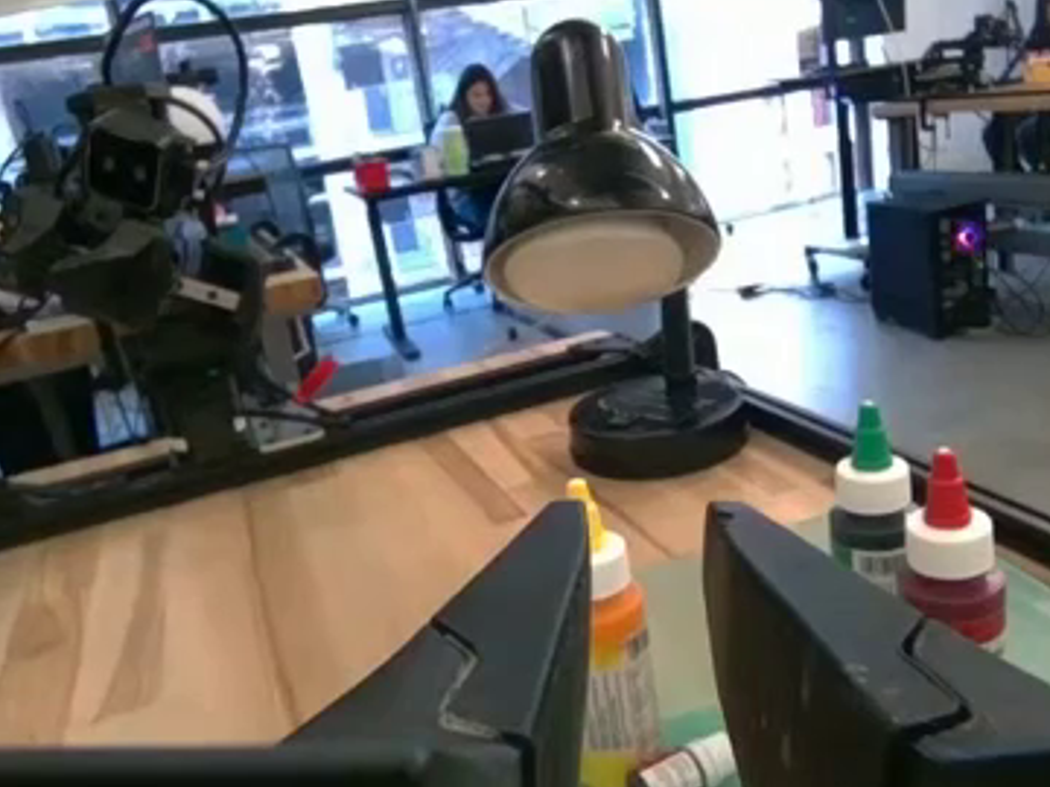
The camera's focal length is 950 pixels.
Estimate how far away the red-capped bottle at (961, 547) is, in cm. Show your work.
True span ≈ 2.6 cm
Edge pixels: (908, 547), (993, 547)
Span in pixels = 993 - 908 = 85 px
Distance from the camera = focal length × true span / span in pixels = 950 × 2.6 / 85 = 29.1 cm
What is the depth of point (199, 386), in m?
0.71
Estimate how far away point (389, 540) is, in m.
0.59
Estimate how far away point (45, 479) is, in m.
0.77
